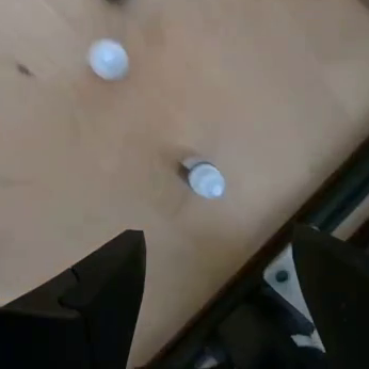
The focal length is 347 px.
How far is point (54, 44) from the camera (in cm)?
18.7
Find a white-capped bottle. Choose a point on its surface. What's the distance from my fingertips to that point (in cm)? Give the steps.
Where the fingertips would meet: at (220, 237), depth ≈ 10.9 cm
White-capped bottle: at (206, 179), depth ≈ 21.8 cm
Forward = object depth - fingertip depth = 21.8 - 10.9 = 10.9 cm
Right of the fingertips ≈ 0.2 cm
Down from the fingertips ≈ -1.8 cm
Distance = √(forward² + right² + down²) = √(10.9² + 0.2² + (-1.8)²) = 11.0 cm
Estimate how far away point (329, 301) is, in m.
0.084
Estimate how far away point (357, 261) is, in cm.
7.7
